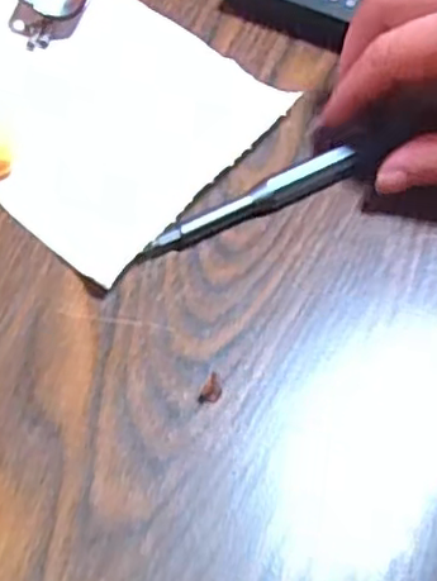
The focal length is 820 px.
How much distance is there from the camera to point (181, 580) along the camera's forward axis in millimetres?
231

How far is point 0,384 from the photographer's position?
251mm

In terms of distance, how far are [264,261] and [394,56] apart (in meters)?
0.080

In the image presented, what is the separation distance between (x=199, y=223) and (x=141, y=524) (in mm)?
94

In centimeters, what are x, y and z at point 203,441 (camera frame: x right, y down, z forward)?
(-0.5, 4.2, 24.8)

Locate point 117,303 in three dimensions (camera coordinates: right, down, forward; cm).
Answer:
(-3.2, 0.3, 26.5)

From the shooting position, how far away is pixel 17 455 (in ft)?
0.793

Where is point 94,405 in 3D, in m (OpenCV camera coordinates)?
(-0.037, 0.033, 0.250)

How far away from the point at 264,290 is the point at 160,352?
0.040 metres

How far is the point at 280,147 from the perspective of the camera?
30.0 cm

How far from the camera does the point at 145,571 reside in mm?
231

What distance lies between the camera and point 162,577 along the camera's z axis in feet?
0.756

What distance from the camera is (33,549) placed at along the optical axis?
231mm

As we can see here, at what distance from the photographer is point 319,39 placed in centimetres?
32.3

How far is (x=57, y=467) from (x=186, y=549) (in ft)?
0.137

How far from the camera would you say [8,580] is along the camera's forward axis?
0.228 m
